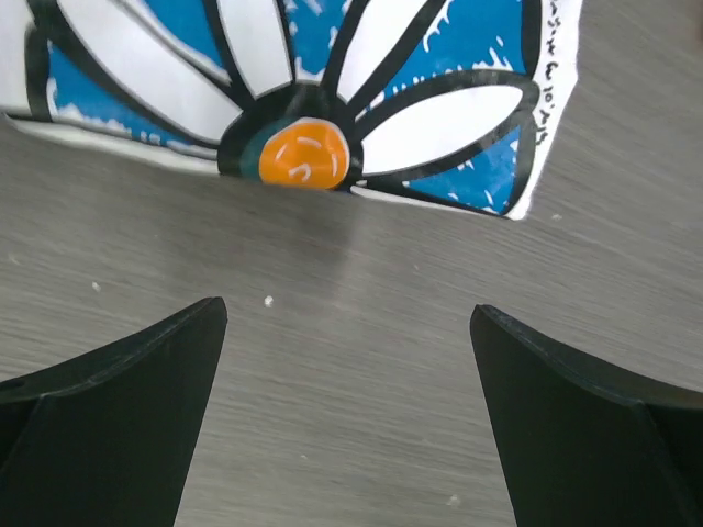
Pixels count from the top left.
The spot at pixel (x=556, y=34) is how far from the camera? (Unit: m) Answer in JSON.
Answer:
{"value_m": 0.194}
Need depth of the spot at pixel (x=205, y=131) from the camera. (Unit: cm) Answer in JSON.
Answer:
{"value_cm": 16.9}
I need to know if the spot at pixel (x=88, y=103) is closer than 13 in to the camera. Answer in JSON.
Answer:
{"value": true}
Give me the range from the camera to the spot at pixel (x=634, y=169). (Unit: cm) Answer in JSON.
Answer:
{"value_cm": 26.1}
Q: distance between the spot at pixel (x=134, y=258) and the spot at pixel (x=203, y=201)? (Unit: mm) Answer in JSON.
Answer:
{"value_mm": 42}
